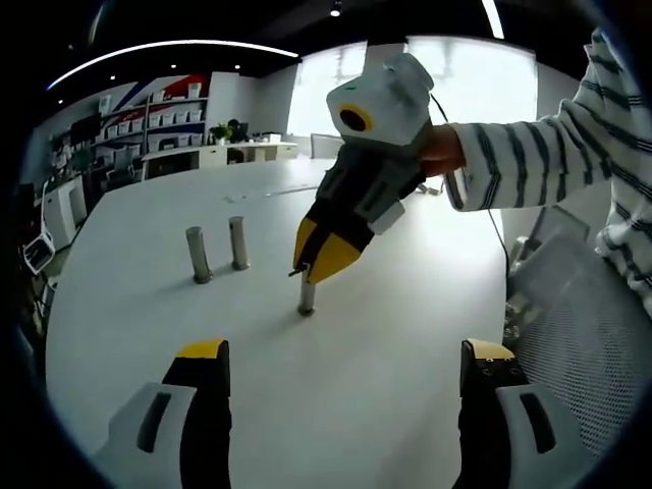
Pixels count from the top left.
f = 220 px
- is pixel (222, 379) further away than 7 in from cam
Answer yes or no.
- no
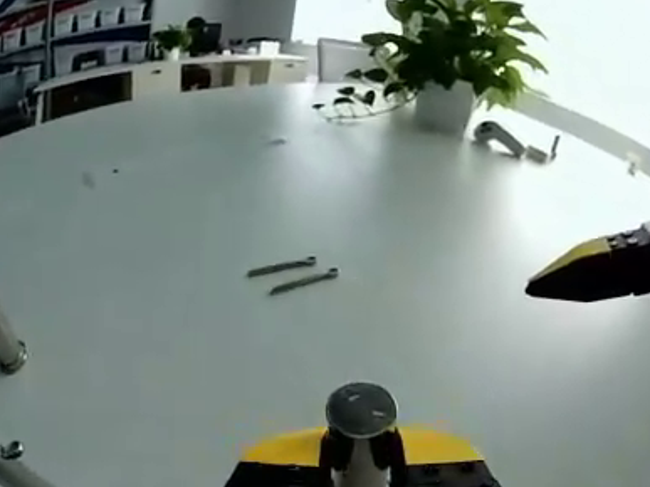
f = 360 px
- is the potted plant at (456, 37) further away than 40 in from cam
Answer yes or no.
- no
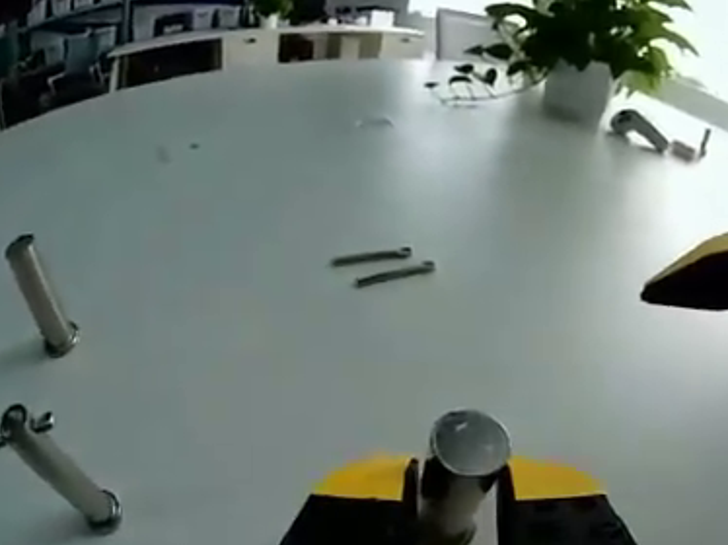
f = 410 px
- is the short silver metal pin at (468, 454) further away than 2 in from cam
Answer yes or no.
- yes
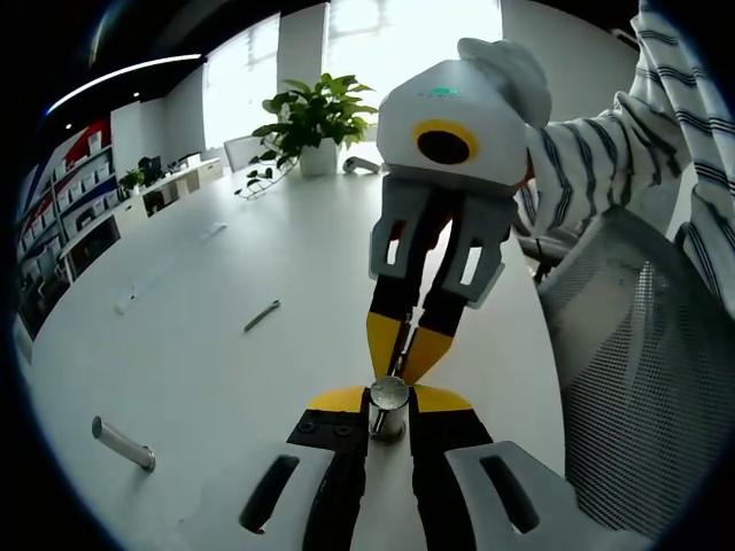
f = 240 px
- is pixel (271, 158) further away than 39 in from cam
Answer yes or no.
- no
